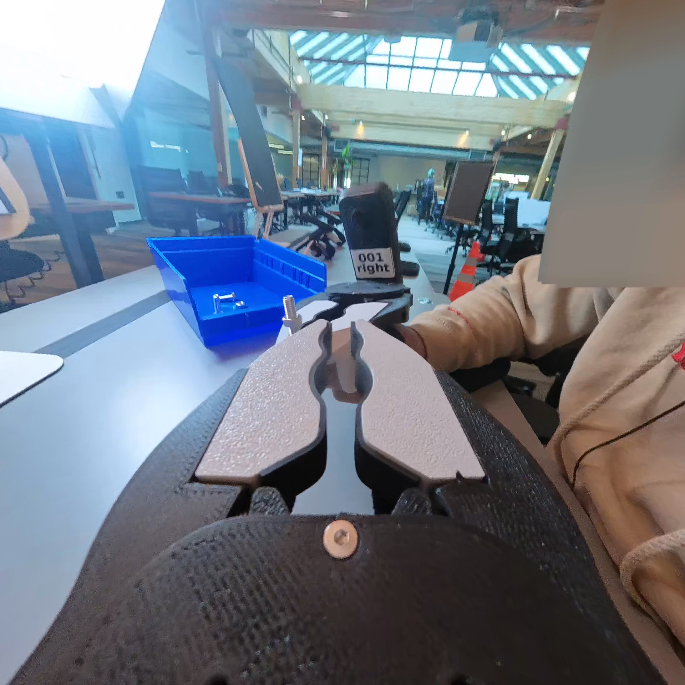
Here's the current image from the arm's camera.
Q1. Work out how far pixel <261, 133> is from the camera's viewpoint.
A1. 115.1cm

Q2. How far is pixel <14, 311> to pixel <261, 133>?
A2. 106.9cm

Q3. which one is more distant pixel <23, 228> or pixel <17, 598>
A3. pixel <23, 228>

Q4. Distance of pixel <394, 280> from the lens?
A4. 27.4cm

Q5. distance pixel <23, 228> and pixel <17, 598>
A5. 35.5cm

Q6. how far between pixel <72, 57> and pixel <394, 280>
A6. 65.7cm

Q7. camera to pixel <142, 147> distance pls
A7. 479.5cm

